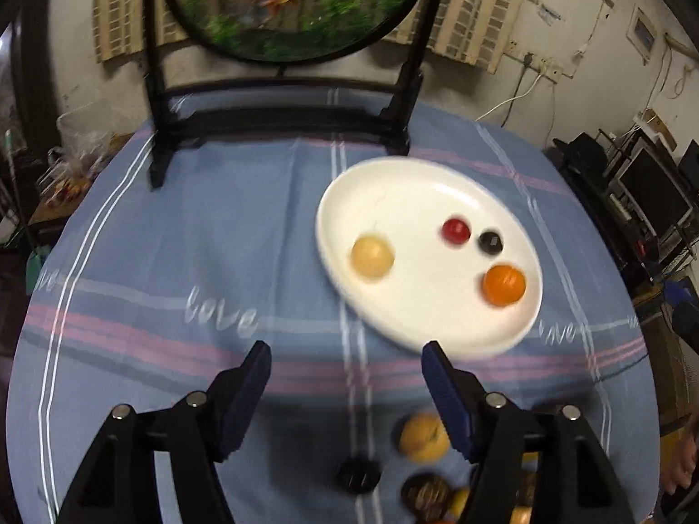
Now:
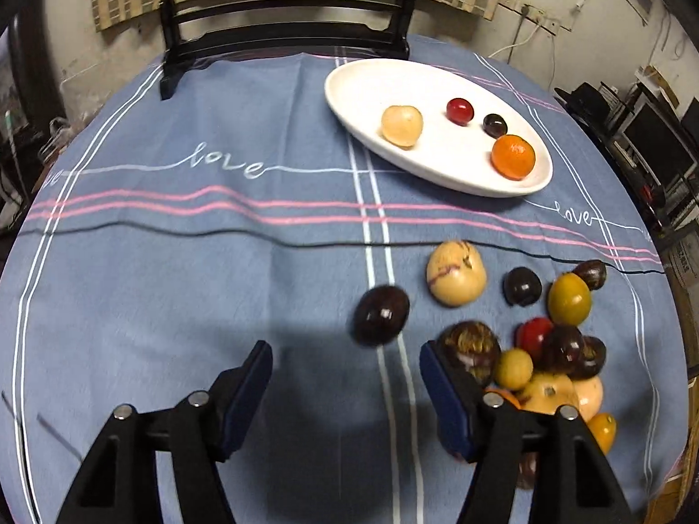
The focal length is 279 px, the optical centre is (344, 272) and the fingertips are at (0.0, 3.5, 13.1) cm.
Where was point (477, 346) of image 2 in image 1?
[433, 496]
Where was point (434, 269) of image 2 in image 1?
[404, 443]
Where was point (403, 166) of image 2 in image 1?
[389, 337]
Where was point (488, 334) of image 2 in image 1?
[444, 486]
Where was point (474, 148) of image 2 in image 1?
[465, 277]
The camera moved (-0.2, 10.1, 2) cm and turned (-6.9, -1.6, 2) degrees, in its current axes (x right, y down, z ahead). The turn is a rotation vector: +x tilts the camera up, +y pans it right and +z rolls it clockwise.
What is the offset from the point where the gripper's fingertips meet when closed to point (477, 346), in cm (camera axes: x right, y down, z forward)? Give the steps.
Match in image 1: (433, 496)
Lens distortion: too large to triangulate
Depth ≈ 14.1 cm
Right of the camera ≈ 7.5 cm
Down from the camera ≈ 4.2 cm
From the fingertips = (right, down, depth) − fingertips = (7.5, 4.2, 14.1) − (0.0, 3.5, 13.1) = (7.5, 0.7, 1.0) cm
Would the fingertips close on that exact spot? no
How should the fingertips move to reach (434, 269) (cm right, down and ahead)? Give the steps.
Match in image 1: (404, 443)
Lens distortion: too large to triangulate
Depth ≈ 15.9 cm
Right of the camera ≈ 5.3 cm
Down from the camera ≈ -0.2 cm
From the fingertips = (right, down, depth) − fingertips = (5.3, -0.2, 15.9) − (0.0, 3.5, 13.1) = (5.3, -3.7, 2.8) cm
Would the fingertips close on that exact spot? no
